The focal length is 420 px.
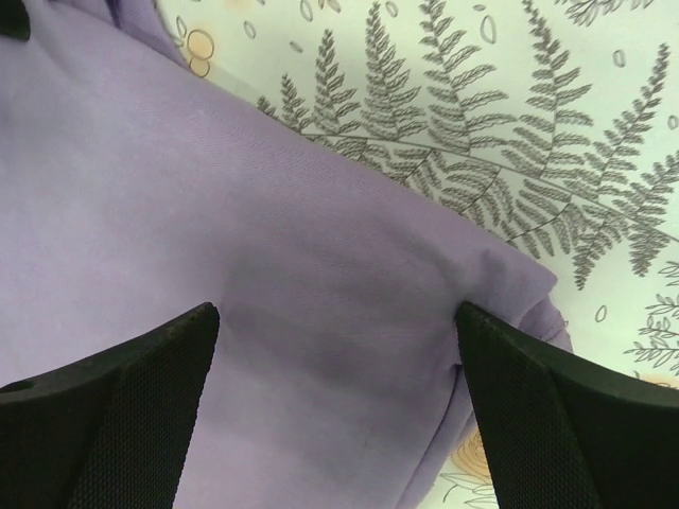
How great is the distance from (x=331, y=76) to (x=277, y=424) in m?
0.133

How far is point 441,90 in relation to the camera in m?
0.139

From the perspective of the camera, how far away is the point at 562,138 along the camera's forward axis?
13.5 cm

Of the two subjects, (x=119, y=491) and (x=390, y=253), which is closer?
(x=119, y=491)

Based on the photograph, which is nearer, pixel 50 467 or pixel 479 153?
pixel 50 467

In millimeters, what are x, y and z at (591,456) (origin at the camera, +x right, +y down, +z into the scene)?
(42, 33, 69)

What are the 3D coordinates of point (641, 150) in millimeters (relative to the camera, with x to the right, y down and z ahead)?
(96, -35, 131)

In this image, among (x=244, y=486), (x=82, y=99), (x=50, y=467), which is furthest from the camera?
(x=244, y=486)

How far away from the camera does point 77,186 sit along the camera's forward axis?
162mm

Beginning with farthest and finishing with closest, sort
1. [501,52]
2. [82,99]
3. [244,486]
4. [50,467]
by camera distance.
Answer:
[244,486] > [82,99] > [501,52] > [50,467]

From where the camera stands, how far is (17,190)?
16.9 cm

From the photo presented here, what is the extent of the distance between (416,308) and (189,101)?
10.8 cm

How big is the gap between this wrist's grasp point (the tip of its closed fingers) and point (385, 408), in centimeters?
4.2

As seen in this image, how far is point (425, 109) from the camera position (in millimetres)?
142

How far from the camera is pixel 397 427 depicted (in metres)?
0.156

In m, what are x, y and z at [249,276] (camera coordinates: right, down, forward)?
(-0.033, 0.006, 0.155)

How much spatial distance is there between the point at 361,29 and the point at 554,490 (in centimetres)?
14.1

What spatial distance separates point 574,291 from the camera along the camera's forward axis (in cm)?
14.8

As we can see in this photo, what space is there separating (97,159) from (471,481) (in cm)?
20.3

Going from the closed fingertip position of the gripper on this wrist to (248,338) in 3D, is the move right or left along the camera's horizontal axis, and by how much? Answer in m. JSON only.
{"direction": "left", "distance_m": 0.034}

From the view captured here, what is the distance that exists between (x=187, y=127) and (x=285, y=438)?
124 millimetres

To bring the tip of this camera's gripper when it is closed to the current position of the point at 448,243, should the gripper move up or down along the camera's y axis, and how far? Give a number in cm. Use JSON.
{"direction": "up", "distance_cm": 2.4}

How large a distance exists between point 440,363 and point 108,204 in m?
0.139

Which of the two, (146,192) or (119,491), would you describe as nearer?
(119,491)

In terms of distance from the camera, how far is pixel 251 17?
146mm

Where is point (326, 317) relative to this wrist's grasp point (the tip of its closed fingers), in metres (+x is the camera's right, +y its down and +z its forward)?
(-0.004, 0.002, 0.003)

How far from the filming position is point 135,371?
9.0 centimetres
